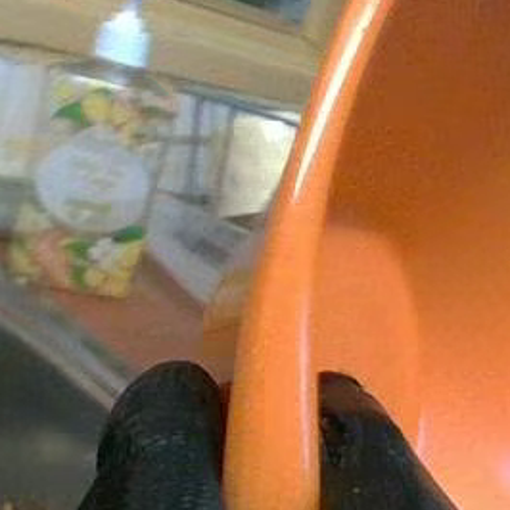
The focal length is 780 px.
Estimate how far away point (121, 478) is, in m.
0.068
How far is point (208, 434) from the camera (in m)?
0.074
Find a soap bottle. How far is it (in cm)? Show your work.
Pixel: (106, 112)
Endpoints: (42, 111), (165, 138)
Apparent size = √((165 − 42)² + (138 − 111)²) = 126 px
Real size ≈ 6.9 cm
Depth = focal length × real size / apparent size = 780 × 6.9 / 126 = 42.7 cm
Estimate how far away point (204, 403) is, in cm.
7.8
